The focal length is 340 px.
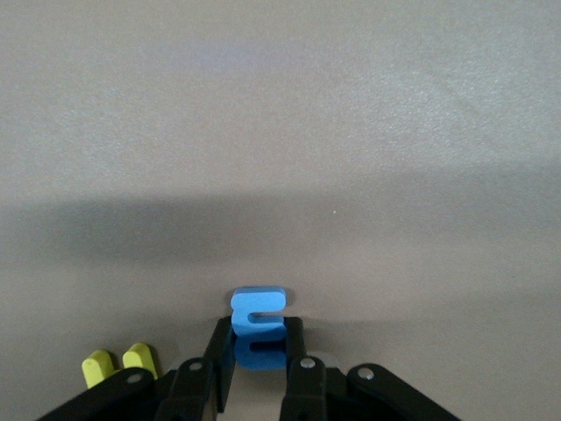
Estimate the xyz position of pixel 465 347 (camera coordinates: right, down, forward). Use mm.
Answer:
(84, 62, 154)

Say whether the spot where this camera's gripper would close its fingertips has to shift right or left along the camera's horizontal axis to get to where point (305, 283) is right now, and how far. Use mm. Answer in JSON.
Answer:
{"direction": "right", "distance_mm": 21}

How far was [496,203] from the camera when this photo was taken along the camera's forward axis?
0.479 feet

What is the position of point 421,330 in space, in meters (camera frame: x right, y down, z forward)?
(0.064, 0.054, 0.154)

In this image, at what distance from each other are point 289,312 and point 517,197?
112 mm

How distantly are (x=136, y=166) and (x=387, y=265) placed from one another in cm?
12.2

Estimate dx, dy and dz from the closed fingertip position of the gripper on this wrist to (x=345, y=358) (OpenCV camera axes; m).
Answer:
(0.040, 0.009, -0.006)

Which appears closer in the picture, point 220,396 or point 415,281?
point 220,396

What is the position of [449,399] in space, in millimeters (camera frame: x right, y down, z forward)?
(78, 88, 158)

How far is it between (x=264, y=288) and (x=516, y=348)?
4.66 inches

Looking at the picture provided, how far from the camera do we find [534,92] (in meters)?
0.140

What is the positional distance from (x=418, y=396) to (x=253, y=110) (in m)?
0.121

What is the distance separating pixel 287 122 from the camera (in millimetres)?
147

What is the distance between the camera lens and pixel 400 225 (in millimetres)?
149

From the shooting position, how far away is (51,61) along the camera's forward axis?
149 millimetres

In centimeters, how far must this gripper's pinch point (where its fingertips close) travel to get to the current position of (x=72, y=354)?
9.4

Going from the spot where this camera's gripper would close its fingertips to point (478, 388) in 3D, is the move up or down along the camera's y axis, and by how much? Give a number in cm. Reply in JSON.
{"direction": "down", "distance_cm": 2.3}

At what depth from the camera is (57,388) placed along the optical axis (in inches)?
6.63

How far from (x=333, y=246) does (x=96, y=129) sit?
0.119 metres

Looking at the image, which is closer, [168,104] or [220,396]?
[220,396]

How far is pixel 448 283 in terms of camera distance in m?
0.151

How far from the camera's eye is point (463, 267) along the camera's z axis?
5.91 inches

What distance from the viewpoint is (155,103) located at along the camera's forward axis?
0.149 metres

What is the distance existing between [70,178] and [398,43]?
15.7 cm

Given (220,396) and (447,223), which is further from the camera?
(447,223)
